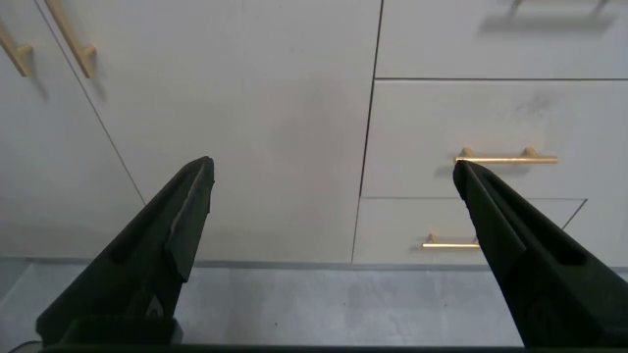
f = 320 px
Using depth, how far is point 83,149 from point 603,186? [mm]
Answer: about 812 mm
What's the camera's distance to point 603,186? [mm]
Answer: about 508 mm
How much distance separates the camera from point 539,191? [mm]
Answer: about 518 mm
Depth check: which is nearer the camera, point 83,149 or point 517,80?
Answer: point 517,80
